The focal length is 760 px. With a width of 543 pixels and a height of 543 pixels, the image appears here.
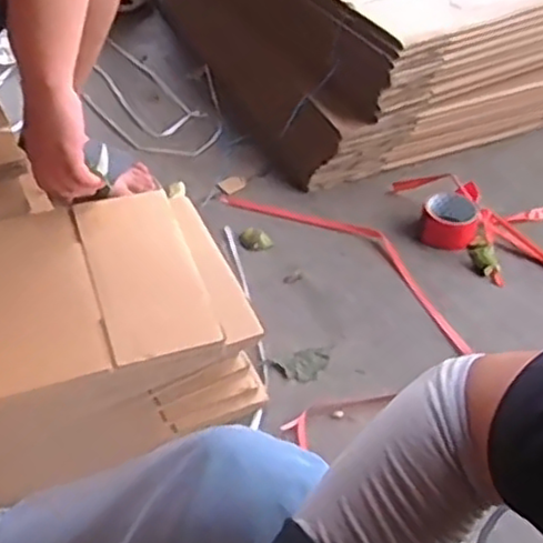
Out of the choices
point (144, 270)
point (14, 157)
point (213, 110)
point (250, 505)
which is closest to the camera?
point (250, 505)

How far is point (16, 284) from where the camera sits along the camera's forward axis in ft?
2.785

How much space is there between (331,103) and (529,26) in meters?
0.351

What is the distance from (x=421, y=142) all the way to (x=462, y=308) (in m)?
0.308

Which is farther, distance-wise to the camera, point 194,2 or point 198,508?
point 194,2

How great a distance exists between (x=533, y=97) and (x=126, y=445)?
89.5 cm

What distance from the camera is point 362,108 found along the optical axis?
1124 millimetres

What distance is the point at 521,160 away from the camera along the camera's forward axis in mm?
1309

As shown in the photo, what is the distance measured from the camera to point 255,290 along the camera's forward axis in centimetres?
104.8

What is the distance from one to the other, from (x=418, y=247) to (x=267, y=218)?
0.774 ft

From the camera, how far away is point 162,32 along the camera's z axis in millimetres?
1538

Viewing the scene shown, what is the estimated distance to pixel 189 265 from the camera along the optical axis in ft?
2.917

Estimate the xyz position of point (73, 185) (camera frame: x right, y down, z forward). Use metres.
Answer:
(-0.232, -0.101, 0.893)

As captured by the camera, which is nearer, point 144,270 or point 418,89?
point 144,270

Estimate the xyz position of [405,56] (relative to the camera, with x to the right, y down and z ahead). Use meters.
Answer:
(0.192, -0.308, 1.067)

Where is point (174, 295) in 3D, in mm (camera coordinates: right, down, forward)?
(-109, 27, 860)

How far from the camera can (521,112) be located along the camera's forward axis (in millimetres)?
1297

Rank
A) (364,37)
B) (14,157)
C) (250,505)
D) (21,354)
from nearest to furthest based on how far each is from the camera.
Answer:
(250,505) → (21,354) → (14,157) → (364,37)

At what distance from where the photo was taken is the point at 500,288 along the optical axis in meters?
1.094

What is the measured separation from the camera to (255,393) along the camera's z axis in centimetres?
92.8

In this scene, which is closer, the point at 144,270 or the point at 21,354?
the point at 21,354

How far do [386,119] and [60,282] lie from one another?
21.98 inches

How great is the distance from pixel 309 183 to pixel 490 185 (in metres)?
0.341
